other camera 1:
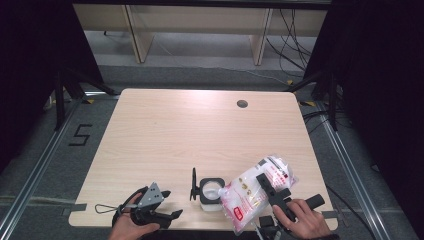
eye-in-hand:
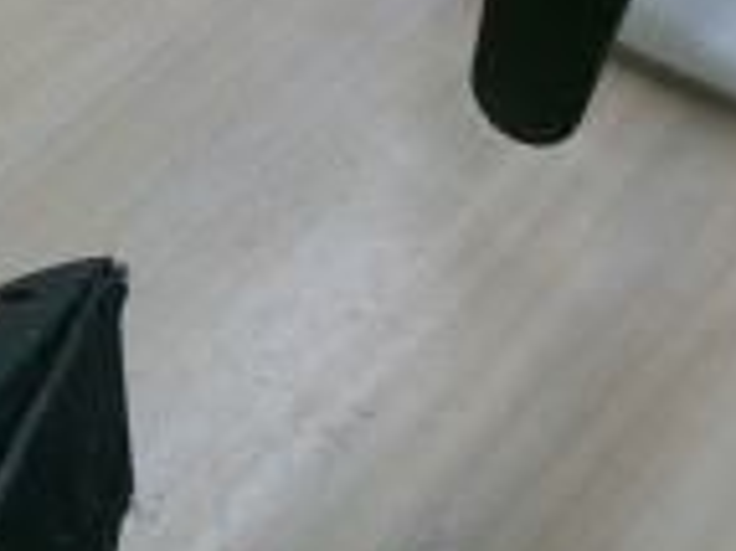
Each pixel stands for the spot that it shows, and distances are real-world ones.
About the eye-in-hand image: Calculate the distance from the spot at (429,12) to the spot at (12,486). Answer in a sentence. It comes to 12.4 centimetres.
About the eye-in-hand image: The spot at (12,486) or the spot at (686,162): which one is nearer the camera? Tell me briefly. The spot at (12,486), it seems.
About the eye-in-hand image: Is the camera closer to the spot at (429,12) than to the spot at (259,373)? no
